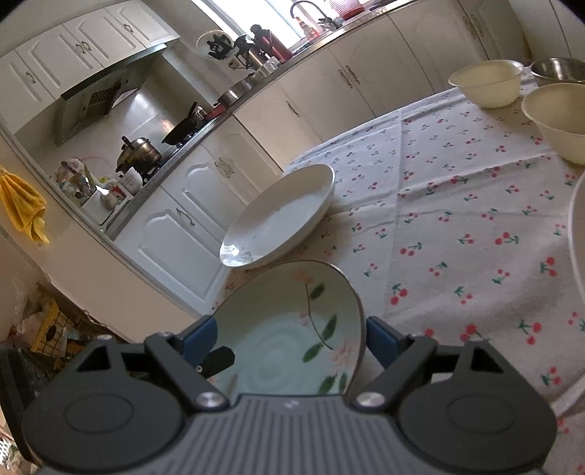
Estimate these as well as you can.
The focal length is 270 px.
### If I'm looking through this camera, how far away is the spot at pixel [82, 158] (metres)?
Around 1.18 metres.

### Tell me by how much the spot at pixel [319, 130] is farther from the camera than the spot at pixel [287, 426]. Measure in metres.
Around 1.41 metres.

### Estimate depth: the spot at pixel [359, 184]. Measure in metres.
Around 0.29 metres.

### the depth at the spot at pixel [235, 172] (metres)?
Around 1.53 metres.

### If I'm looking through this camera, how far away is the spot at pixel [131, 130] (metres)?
Around 1.47 metres.

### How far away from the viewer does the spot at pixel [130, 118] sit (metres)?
Around 1.47 metres.

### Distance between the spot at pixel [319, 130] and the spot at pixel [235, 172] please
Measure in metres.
Around 0.55 metres.

